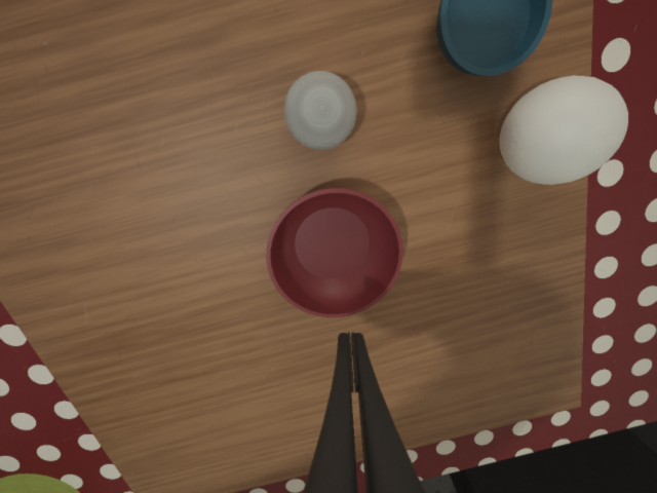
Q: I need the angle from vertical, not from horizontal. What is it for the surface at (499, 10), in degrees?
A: 90
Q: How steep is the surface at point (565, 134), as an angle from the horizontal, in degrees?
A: 35
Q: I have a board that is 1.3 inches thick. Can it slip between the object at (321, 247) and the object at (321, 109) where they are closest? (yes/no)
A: no
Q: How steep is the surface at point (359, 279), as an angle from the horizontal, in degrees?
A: 45
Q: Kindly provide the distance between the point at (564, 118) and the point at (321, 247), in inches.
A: 5.9
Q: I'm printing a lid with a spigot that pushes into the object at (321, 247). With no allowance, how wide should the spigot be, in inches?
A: 3.1
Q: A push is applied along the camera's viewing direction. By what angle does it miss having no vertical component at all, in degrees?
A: 71
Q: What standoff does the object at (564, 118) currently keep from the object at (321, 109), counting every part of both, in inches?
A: 3.4
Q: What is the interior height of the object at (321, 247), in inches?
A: 1.0
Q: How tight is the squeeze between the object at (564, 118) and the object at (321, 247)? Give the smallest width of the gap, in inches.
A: 2.9
